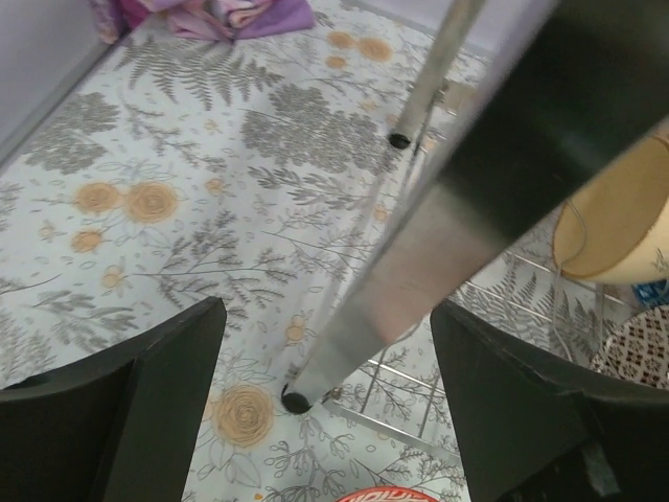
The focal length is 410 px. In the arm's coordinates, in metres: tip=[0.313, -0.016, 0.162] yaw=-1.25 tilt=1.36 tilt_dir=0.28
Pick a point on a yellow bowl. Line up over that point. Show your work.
Yellow bowl: at (621, 206)
Spot straight below the gripper: (289, 382)
Offset right in the image ≈ 0.216 m
Offset up in the image ≈ 0.106 m
Image right, in the arm's axes = (cos(yaw), sin(yaw)) = (cos(-1.25), sin(-1.25)) = (0.315, -0.949)
Image up, in the arm's axes = (-sin(yaw), cos(yaw)) = (0.949, 0.315)
Move = offset right * image right + offset up * image up = 0.216 * (0.315, -0.949) + 0.106 * (0.949, 0.315) = (0.169, -0.172) m
New position = tip + move = (0.313, -0.016) + (0.169, -0.172) = (0.482, -0.188) m
Distance to move = sqrt(0.169^2 + (-0.172)^2) = 0.241 m
Lined up before moving (within 0.02 m)? 0.241 >= 0.02, so no
